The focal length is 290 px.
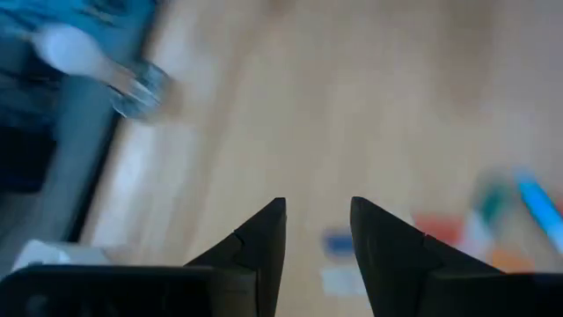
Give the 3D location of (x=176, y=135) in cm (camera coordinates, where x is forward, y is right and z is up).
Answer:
(42.0, -15.9, 3.9)

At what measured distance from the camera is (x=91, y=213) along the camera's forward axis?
46.1 cm

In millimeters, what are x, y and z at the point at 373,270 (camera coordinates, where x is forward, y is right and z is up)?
(82, 26, -32)

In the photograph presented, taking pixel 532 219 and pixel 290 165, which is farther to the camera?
pixel 290 165

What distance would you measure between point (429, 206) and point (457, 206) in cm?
2.2

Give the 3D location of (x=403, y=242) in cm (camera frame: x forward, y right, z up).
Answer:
(6.9, 2.9, -2.0)

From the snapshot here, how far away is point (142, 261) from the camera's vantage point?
0.383 meters

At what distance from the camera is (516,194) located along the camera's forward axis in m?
0.226

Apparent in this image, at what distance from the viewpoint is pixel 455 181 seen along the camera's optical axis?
0.247 m

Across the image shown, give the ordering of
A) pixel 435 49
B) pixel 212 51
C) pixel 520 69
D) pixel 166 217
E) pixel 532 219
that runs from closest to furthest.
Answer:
pixel 532 219, pixel 520 69, pixel 435 49, pixel 166 217, pixel 212 51

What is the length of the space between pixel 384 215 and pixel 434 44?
0.271m

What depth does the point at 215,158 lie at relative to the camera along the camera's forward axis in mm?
375

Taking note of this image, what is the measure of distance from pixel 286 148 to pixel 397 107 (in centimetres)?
12.7

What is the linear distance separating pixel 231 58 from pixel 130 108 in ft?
0.620

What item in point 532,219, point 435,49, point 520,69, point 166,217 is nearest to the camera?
point 532,219

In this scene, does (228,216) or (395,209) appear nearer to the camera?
(395,209)

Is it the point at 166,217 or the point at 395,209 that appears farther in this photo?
the point at 166,217

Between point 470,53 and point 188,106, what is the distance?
1.171 feet

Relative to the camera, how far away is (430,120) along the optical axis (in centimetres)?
27.0

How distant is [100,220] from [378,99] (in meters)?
0.445

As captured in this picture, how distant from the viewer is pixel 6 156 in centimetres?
173.2

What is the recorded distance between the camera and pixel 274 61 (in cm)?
37.5

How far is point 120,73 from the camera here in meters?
0.434
